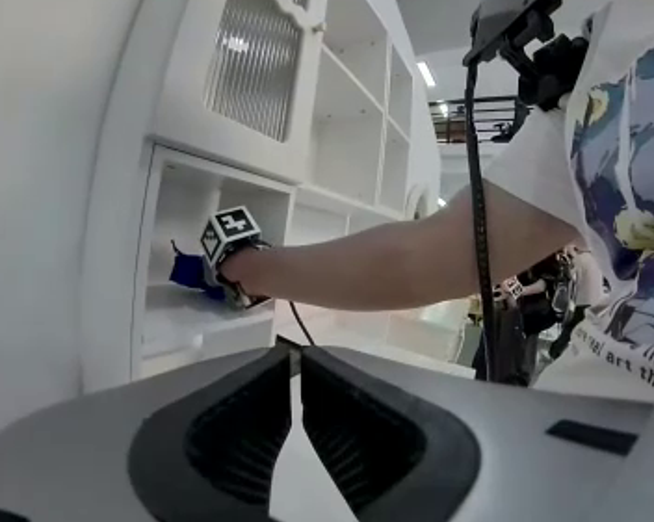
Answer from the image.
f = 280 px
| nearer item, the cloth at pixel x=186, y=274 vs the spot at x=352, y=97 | cloth at pixel x=186, y=274 |
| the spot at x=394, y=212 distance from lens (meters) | 1.058 |
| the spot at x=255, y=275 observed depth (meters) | 0.413 |
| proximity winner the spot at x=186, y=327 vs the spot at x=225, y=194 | spot at x=186, y=327 |
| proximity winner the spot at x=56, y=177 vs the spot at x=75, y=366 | spot at x=56, y=177 |
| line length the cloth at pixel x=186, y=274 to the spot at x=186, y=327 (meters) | 0.192 |
